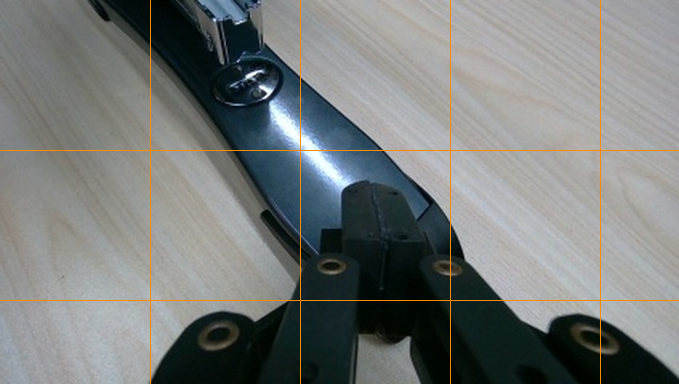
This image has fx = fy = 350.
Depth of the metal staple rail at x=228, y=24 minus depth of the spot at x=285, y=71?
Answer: -1.0 inches
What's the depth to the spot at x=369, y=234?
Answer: 3.0 inches
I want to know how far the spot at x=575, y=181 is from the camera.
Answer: 6.0 inches
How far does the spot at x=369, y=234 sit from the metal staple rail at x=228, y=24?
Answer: 3.4 inches
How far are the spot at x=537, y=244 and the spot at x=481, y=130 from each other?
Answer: 2.2 inches
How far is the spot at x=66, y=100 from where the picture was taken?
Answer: 5.6 inches
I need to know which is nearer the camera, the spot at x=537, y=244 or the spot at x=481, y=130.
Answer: the spot at x=537, y=244
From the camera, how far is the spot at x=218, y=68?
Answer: 5.4 inches
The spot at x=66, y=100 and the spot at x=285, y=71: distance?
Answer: 3.6 inches
